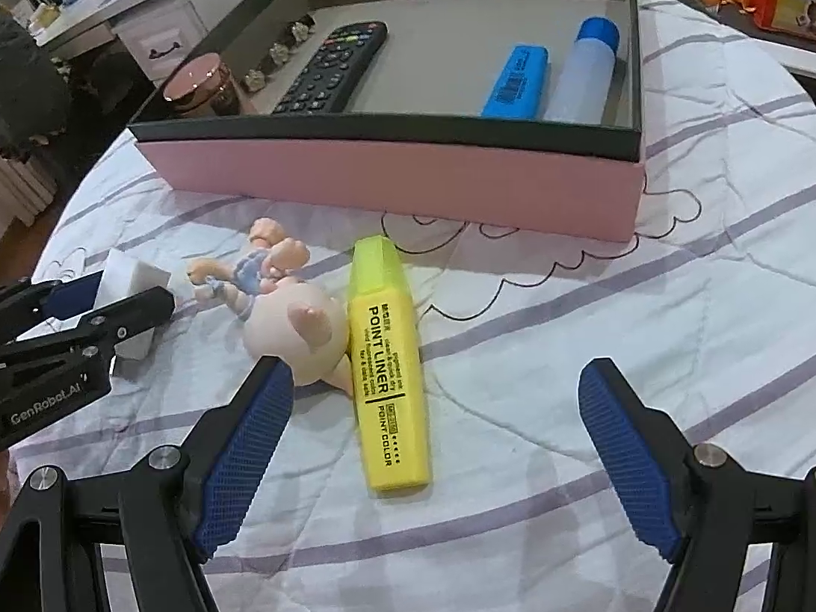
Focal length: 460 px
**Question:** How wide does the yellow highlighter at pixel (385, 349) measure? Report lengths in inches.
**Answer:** 1.0 inches.

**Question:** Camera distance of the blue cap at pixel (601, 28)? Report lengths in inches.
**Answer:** 8.8 inches.

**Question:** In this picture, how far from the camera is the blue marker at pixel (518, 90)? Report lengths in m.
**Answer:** 0.218 metres.

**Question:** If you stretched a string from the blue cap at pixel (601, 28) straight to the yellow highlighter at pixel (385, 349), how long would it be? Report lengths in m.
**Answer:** 0.202 metres.

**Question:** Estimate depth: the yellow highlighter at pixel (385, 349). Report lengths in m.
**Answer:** 0.163 metres.

